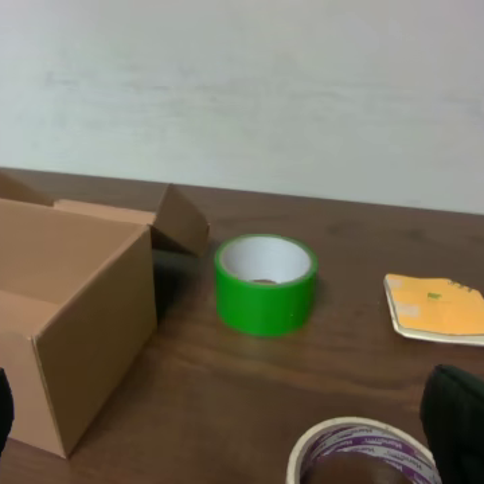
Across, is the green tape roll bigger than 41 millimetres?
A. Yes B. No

A

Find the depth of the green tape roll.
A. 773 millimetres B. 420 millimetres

B

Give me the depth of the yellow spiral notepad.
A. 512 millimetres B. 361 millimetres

B

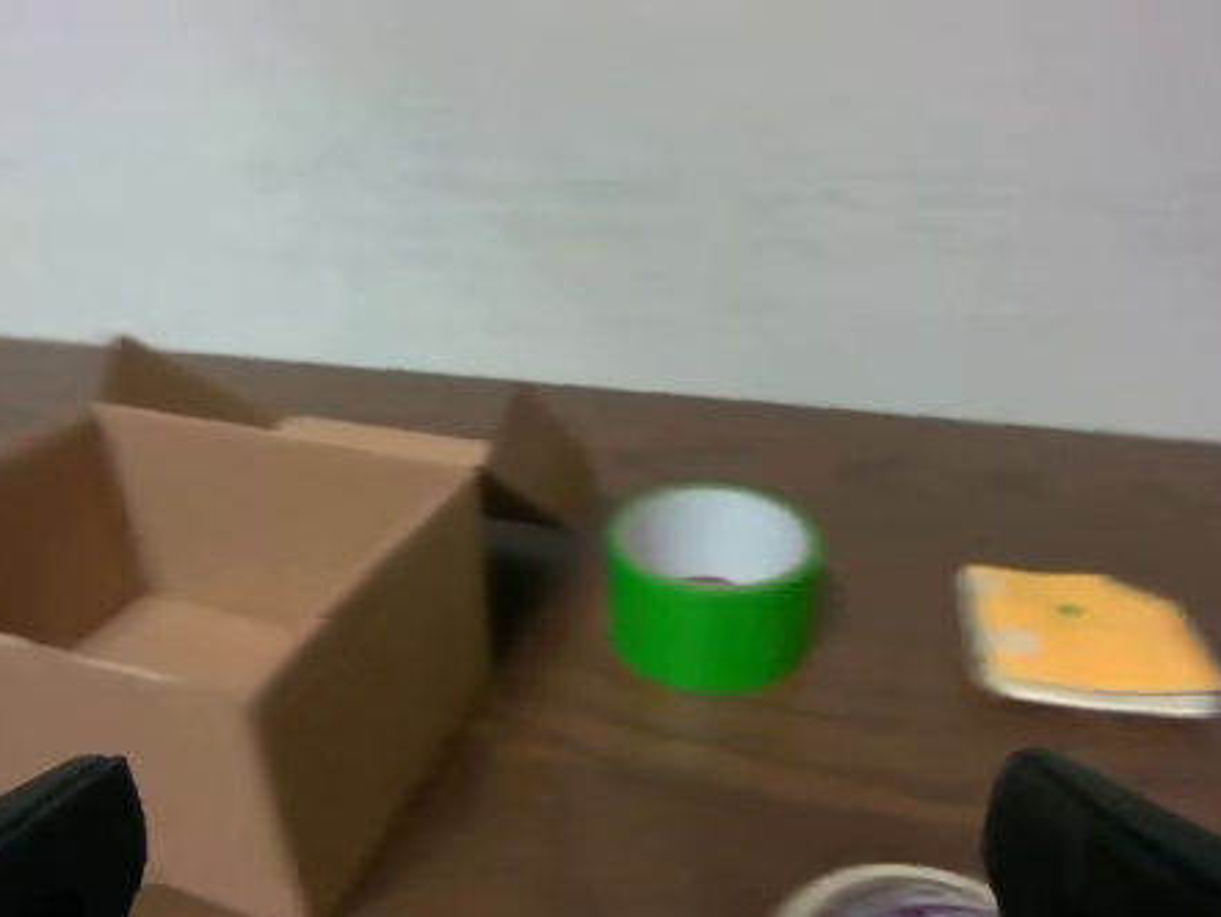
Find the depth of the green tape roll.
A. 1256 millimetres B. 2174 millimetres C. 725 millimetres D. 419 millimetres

D

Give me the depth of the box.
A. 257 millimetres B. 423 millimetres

B

